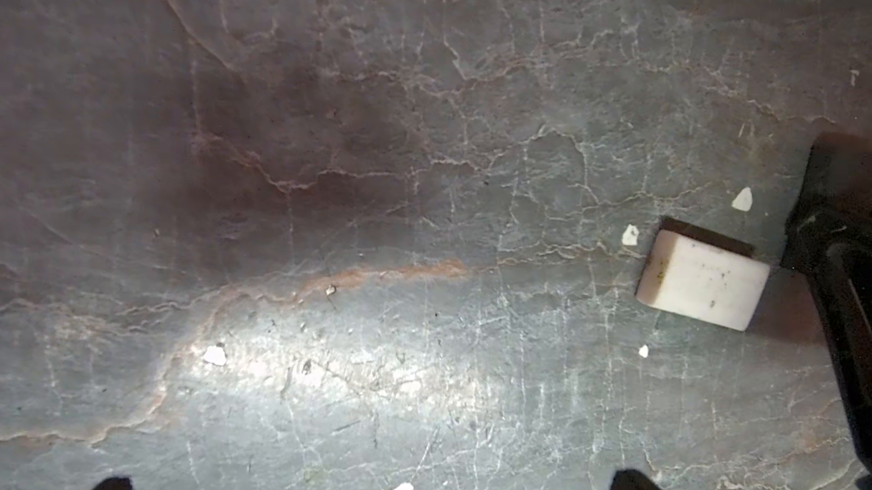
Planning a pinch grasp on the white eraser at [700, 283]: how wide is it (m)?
I'd estimate 0.024 m.

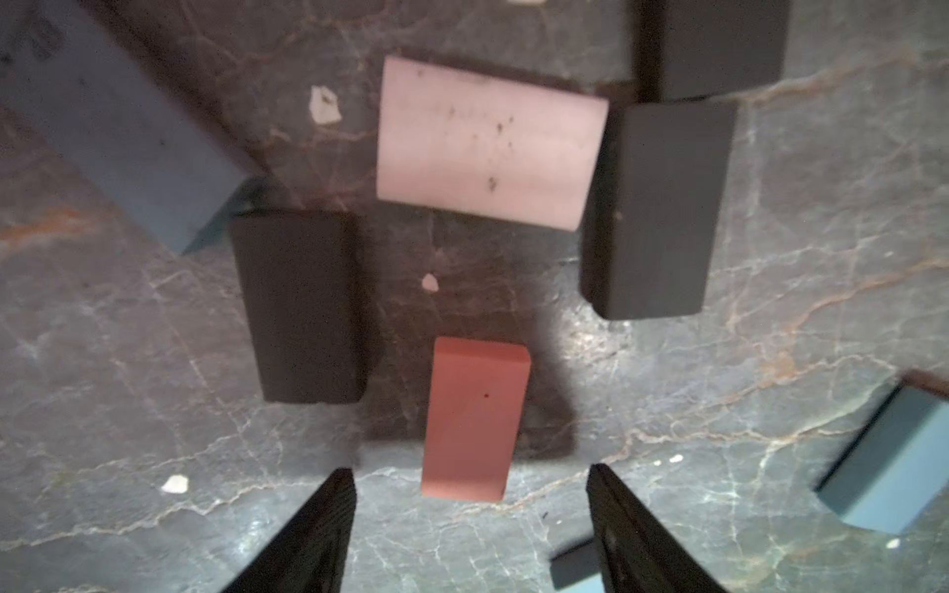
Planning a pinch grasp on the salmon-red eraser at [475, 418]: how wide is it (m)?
I'd estimate 0.025 m.

